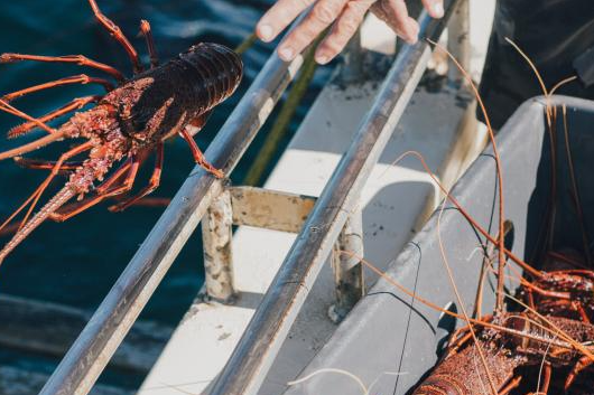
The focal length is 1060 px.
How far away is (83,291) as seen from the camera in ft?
15.8

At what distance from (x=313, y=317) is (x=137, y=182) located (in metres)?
2.45

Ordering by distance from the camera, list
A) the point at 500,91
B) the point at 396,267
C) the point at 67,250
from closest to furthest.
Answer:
the point at 396,267 → the point at 500,91 → the point at 67,250

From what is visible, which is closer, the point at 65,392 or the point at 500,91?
the point at 65,392

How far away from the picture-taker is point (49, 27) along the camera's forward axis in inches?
247

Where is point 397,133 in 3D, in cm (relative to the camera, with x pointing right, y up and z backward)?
(32, 20, -337)

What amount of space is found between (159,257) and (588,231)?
49.3 inches

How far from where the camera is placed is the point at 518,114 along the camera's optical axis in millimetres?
2621

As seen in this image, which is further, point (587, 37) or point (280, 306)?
point (587, 37)

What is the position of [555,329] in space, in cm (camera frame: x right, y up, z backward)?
(59, -30, -246)

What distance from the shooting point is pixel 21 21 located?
630cm

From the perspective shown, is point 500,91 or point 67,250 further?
point 67,250

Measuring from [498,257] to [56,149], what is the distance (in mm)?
3219

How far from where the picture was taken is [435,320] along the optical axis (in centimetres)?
245

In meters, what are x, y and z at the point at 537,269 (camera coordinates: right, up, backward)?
(0.64, -0.19, -2.85)

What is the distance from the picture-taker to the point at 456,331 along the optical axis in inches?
97.4

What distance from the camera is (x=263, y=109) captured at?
8.30 ft

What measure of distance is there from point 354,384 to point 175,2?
15.5ft

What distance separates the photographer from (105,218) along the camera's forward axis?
5119 mm

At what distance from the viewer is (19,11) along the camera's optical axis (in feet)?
20.9

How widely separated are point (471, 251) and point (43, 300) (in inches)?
108

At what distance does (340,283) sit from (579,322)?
1.93ft

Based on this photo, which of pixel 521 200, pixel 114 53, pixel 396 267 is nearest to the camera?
pixel 396 267
